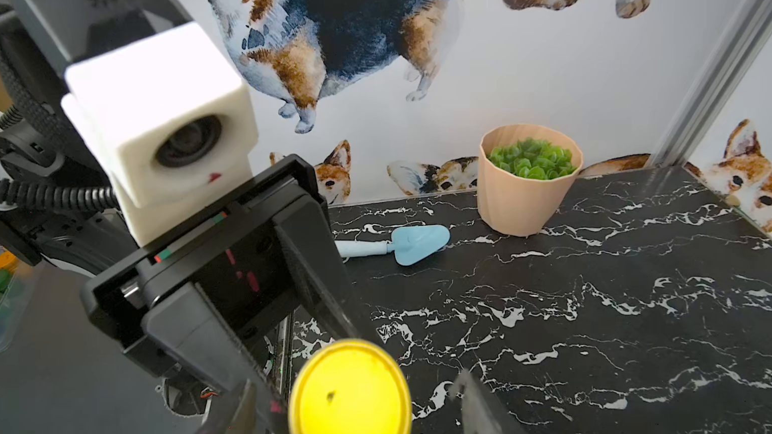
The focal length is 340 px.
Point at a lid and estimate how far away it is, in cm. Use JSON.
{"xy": [350, 413], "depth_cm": 8.6}
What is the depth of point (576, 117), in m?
0.584
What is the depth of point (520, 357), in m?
0.403
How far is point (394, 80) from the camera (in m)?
0.528
